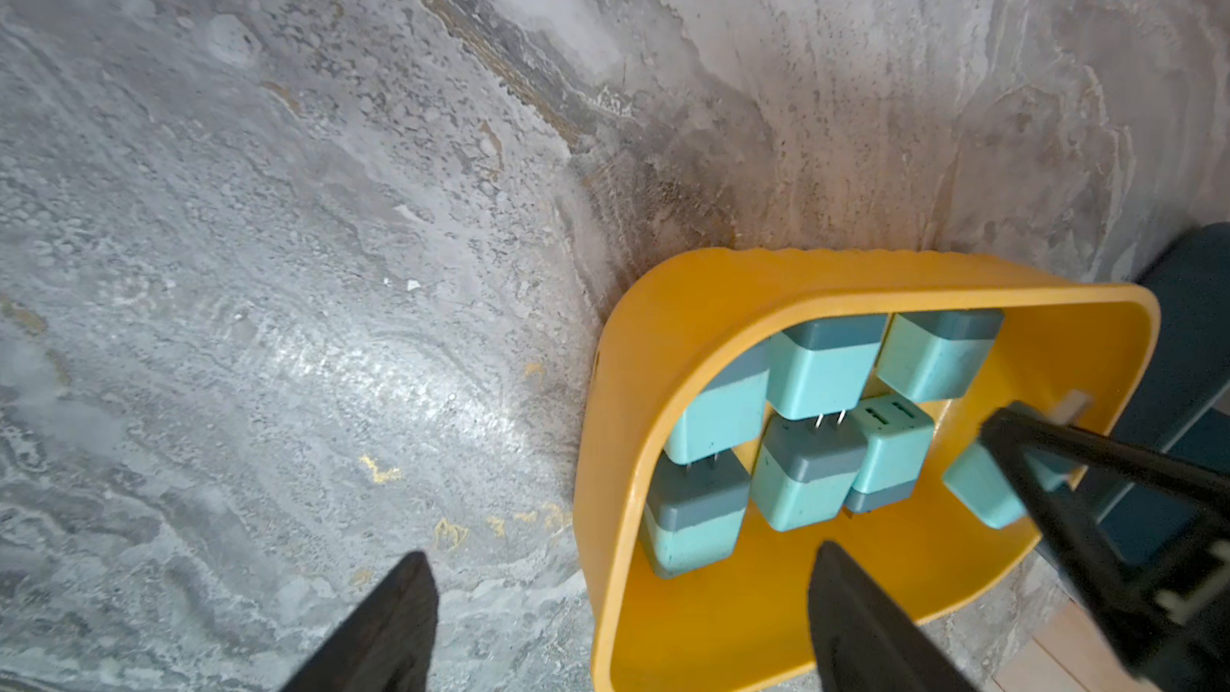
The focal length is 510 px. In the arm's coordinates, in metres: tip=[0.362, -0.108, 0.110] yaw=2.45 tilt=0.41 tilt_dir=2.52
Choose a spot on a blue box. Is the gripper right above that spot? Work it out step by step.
Blue box: at (723, 417)
Going straight down, the gripper lands at: (512, 320)
Offset right in the picture: about 0.066 m
Offset up in the picture: about -0.036 m
Picture right, in the arm's axes = (cos(yaw), sin(yaw)) = (cos(2.45), sin(2.45)) = (-0.770, 0.638)
Picture up, in the arm's axes = (-sin(yaw), cos(yaw)) = (-0.638, -0.770)
Move = offset right * picture right + offset up * picture up = 0.066 * (-0.770, 0.638) + (-0.036) * (-0.638, -0.770) = (-0.028, 0.070) m
New position = tip + move = (0.362, -0.108) + (-0.028, 0.070) = (0.334, -0.038) m
Length of the move = sqrt((-0.028)^2 + 0.070^2) = 0.075 m
Lined up (within 0.02 m)? 0.075 >= 0.02, so no
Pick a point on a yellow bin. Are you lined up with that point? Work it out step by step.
Yellow bin: at (703, 636)
Going straight down, the gripper lands at: (512, 320)
Offset right in the picture: about 0.053 m
Offset up in the picture: about -0.119 m
Picture right, in the arm's axes = (cos(yaw), sin(yaw)) = (cos(2.45), sin(2.45)) = (-0.770, 0.638)
Picture up, in the arm's axes = (-sin(yaw), cos(yaw)) = (-0.638, -0.770)
Move = offset right * picture right + offset up * picture up = 0.053 * (-0.770, 0.638) + (-0.119) * (-0.638, -0.770) = (0.035, 0.125) m
New position = tip + move = (0.362, -0.108) + (0.035, 0.125) = (0.397, 0.017) m
Length of the move = sqrt(0.035^2 + 0.125^2) = 0.130 m
Lined up (within 0.02 m)? 0.130 >= 0.02, so no
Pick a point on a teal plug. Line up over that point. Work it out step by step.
Teal plug: at (810, 458)
Going straight down, the gripper lands at: (512, 320)
Offset right in the picture: about 0.113 m
Offset up in the picture: about -0.072 m
Picture right, in the arm's axes = (cos(yaw), sin(yaw)) = (cos(2.45), sin(2.45)) = (-0.770, 0.638)
Picture up, in the arm's axes = (-sin(yaw), cos(yaw)) = (-0.638, -0.770)
Move = offset right * picture right + offset up * picture up = 0.113 * (-0.770, 0.638) + (-0.072) * (-0.638, -0.770) = (-0.041, 0.128) m
New position = tip + move = (0.362, -0.108) + (-0.041, 0.128) = (0.321, 0.020) m
Length of the move = sqrt((-0.041)^2 + 0.128^2) = 0.134 m
Lined up before the move (within 0.02 m)? 0.134 >= 0.02, so no
